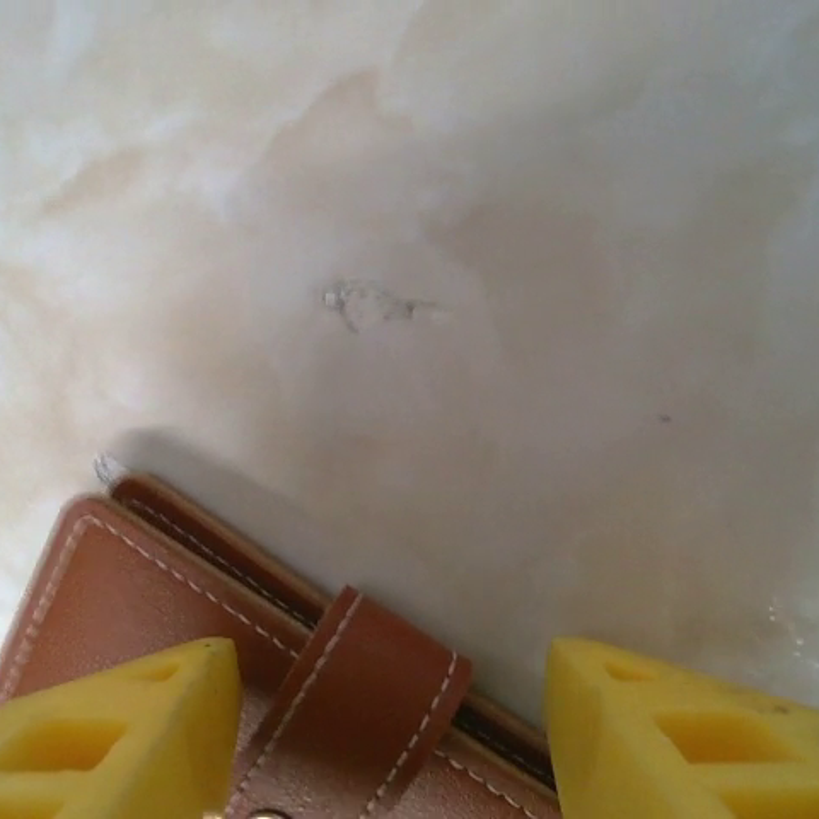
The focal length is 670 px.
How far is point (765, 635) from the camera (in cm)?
8.9
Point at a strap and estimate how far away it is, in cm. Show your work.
Pixel: (371, 695)
Edges: (279, 695), (411, 776)
Size in pixels = sqrt((411 - 279)^2 + (776 - 695)^2) = 155 px
Physical size ≈ 2.2 cm
Distance from the camera = focal length * physical size / size in pixels = 670 * 2.2 / 155 = 9.5 cm
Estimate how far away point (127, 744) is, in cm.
6.4
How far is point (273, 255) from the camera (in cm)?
9.7
